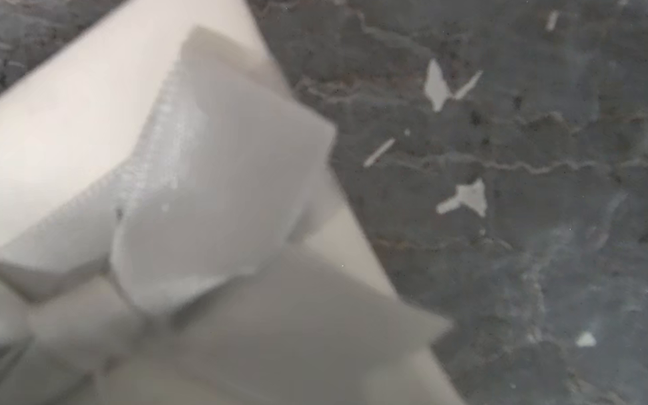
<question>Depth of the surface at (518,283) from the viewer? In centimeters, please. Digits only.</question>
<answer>12.0</answer>
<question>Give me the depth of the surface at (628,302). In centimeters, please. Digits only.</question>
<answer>13.1</answer>
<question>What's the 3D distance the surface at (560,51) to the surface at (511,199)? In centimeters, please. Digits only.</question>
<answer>3.0</answer>
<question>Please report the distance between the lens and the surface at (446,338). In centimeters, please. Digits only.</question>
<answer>11.8</answer>
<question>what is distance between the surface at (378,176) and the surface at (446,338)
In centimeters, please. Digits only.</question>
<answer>4.0</answer>
